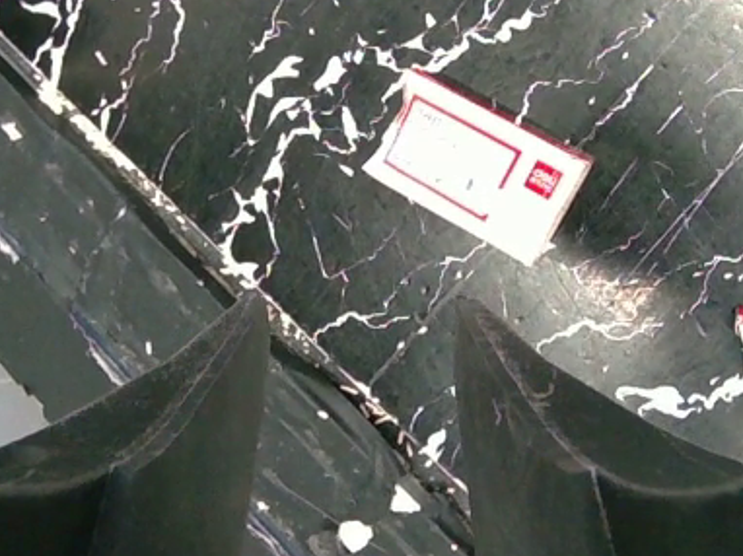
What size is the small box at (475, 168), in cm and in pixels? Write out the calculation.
Real size ≈ 6.5 cm
Edges: (392, 126), (565, 214)
Apparent size = √((565 − 392)² + (214 − 126)²) = 194 px
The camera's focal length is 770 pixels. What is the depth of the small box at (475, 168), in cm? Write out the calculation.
Depth = focal length × real size ÷ apparent size = 770 × 6.5 ÷ 194 = 25.8 cm
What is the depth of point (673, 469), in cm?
6.9
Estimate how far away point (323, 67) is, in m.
0.283
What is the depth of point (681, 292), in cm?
24.3
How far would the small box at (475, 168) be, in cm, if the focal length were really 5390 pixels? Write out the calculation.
Depth = focal length × real size ÷ apparent size = 5390 × 6.5 ÷ 194 = 180.6 cm
